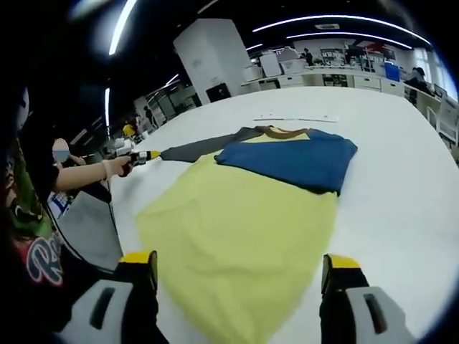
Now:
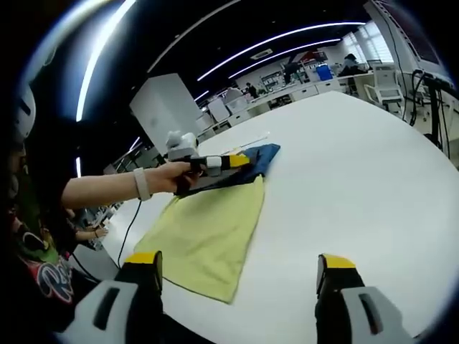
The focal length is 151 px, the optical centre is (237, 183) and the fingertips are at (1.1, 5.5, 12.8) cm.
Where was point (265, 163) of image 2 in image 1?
[341, 171]
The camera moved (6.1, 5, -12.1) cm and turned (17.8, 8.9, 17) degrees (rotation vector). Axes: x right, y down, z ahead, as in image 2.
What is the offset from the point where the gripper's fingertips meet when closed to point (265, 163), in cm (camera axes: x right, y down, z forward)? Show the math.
Same point in image 1: (341, 171)
Lens distortion: too large to triangulate
Estimated depth ≈ 33.3 cm
Right of the camera ≈ 6.2 cm
Down from the camera ≈ -4.6 cm
From the fingertips = (right, down, depth) - fingertips = (6.2, -4.6, 33.3) - (1.1, 5.5, 12.8) = (5.1, -10.1, 20.5) cm
Would the fingertips close on that exact spot? no
